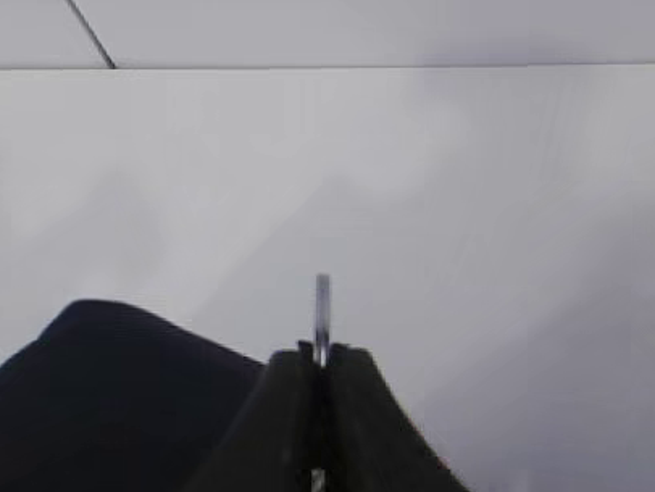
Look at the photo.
1. How much distance separates the camera from pixel (196, 221) in mm? Reply in plain English.
The scene depth at pixel (196, 221) is 468 mm.
2. Check which of pixel (429, 187) and pixel (273, 115) is farther from the camera. Reply in plain English.
As for pixel (429, 187) and pixel (273, 115), the farther away is pixel (273, 115).
3. Please report the distance between the lens and pixel (268, 204). Use mm. Reply in plain English.
The scene depth at pixel (268, 204) is 459 mm.
